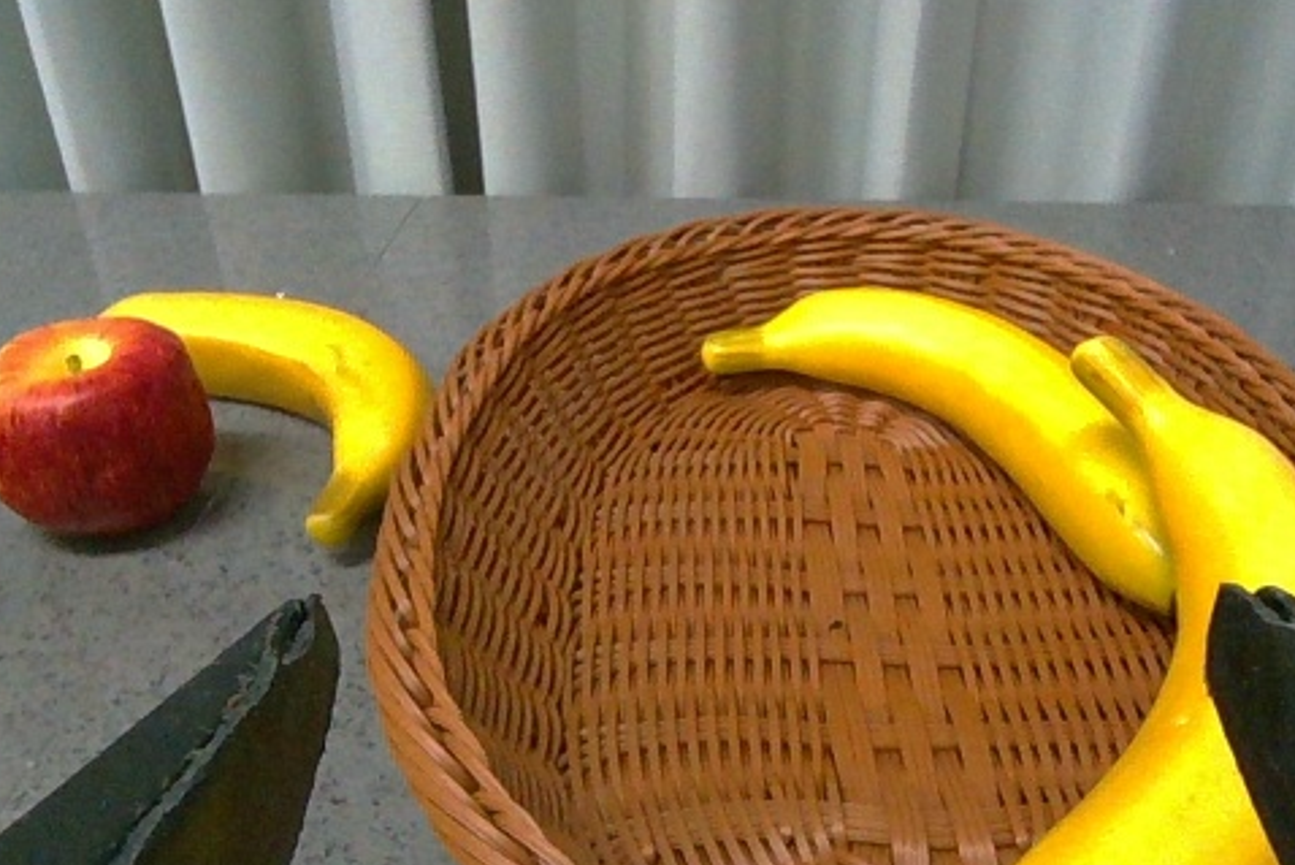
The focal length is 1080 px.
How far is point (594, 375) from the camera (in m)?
0.38
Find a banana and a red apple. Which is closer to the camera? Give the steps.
Banana: pixel (315, 361), depth ≈ 39.2 cm
Red apple: pixel (93, 405), depth ≈ 33.1 cm
Depths: 33.1 < 39.2
Answer: red apple
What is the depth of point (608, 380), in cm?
38.9
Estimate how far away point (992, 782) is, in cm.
25.9
